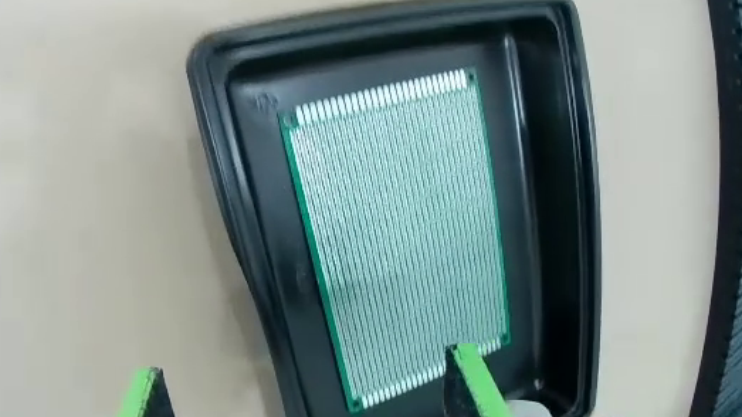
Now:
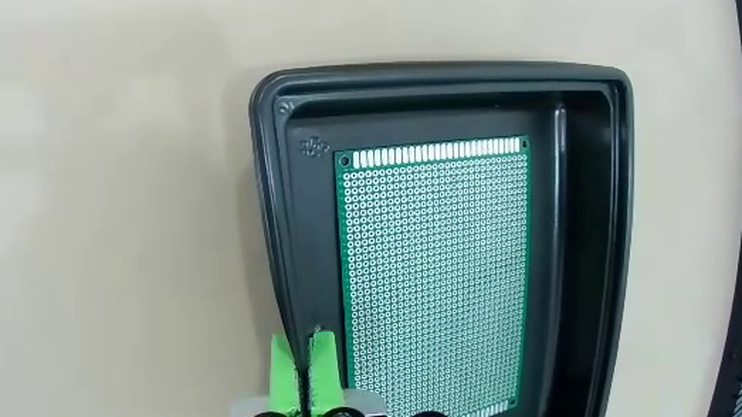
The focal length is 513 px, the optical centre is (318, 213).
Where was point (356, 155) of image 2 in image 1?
[299, 112]
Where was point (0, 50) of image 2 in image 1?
out of view
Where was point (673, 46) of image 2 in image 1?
out of view
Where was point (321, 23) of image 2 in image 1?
out of view
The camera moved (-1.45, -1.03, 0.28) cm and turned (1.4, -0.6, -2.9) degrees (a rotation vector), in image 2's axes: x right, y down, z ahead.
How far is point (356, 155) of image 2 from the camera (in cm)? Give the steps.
Match in image 1: (299, 112)
Lens distortion: small
Without the rotation = (299, 112) rotated by (-1.4, 0.6, 2.9) degrees = (309, 124)
Parallax in x = 309 - 356 = -47 px
Pixels from centre = 309 - 318 = -9 px
Depth = (focal length * move right - pixels from centre * move ahead) / parallax = (513 * (-1.45) - (-9) * 0.28) / (-47) = (-743.85 - (-2.52)) / (-47) = -741.33 / (-47) = 15.8 cm
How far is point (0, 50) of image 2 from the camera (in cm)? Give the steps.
Match in image 1: out of view, so can't triangulate
Depth by eye: about 12.4 cm
